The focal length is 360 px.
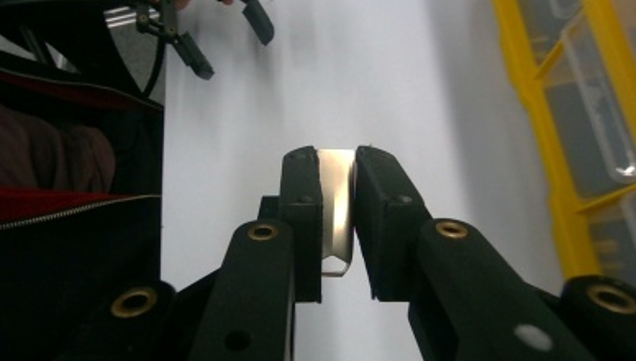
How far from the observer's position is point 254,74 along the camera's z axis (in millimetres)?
396

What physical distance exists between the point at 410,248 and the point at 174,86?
394 millimetres

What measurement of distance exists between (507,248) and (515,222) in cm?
2.4

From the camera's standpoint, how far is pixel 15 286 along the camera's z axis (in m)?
0.287

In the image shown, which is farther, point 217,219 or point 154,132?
point 154,132

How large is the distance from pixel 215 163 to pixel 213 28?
17.3 centimetres

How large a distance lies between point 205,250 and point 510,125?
0.312 m

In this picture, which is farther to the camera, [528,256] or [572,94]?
[528,256]

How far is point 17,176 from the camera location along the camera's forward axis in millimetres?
324

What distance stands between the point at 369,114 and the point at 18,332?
0.363 metres

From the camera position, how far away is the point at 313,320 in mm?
307

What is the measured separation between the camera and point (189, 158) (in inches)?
14.82

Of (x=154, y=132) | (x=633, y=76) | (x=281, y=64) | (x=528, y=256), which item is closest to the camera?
(x=633, y=76)

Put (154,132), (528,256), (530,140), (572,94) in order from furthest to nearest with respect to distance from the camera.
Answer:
(154,132)
(530,140)
(528,256)
(572,94)

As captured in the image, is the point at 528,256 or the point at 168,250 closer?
the point at 528,256

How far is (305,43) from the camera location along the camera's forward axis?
0.399 m

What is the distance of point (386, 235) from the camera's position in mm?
82

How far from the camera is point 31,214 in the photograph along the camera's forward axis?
301mm

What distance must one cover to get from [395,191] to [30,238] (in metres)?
0.344

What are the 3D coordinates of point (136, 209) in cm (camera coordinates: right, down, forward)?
(-18.8, 3.0, 36.4)

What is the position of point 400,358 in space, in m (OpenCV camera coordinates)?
(0.068, 0.145, 0.290)

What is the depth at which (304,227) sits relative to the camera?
8.1cm

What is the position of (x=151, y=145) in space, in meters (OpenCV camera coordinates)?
(-0.206, -0.044, 0.437)
